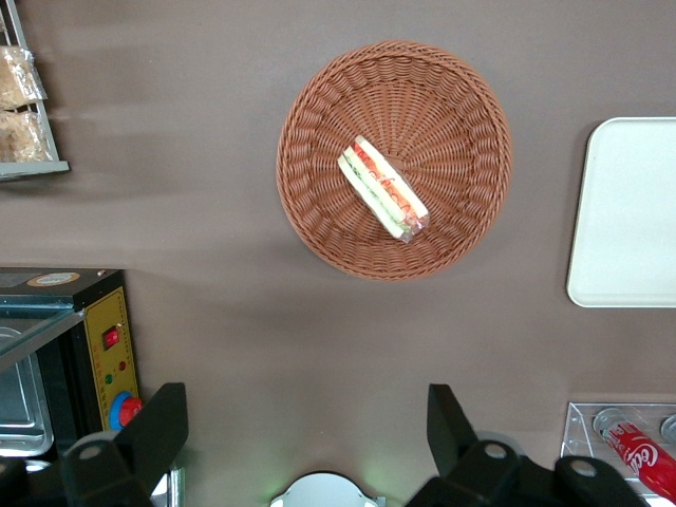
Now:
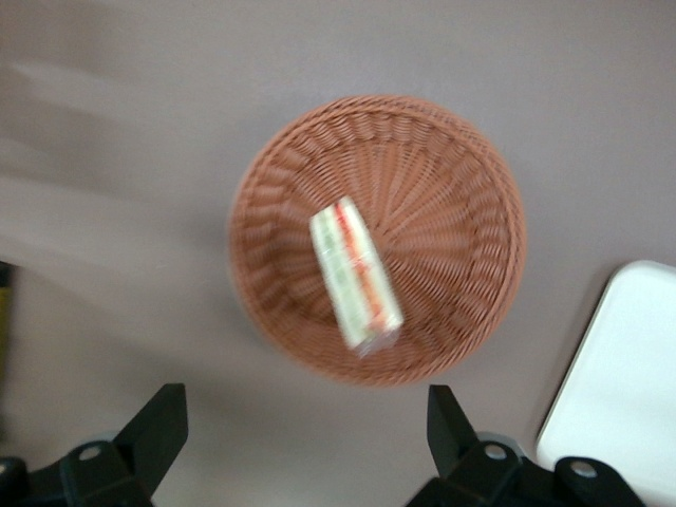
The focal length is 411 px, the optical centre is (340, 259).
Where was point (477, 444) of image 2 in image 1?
on the gripper
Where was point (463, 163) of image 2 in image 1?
[442, 81]
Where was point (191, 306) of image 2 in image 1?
[263, 261]
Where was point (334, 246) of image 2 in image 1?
[362, 173]
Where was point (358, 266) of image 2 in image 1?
[384, 181]
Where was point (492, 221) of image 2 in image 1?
[478, 120]
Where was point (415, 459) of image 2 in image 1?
[472, 334]
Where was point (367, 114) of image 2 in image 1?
[357, 65]
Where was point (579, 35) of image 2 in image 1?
out of view
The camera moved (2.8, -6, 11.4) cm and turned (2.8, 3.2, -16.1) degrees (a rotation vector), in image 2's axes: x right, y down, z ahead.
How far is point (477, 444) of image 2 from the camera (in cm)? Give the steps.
In image 1: it moves with the camera, so can't triangulate
Estimated depth ≈ 10.9 cm
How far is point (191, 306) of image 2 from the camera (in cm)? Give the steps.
In image 1: (263, 261)
Lens distortion: small
Without the rotation = (263, 261) rotated by (-2.8, -3.2, 16.1) degrees = (239, 256)
Shift in y = 256 - 306 = -50 px
Pixels from centre = 256 - 259 = -3 px
Depth = (focal length · move down - pixels from centre · move ahead) / shift = (411 · (-6) - (-3) · 11.4) / (-50) = (-2466 - (-34.2)) / (-50) = -2431.8 / (-50) = 48.6 cm
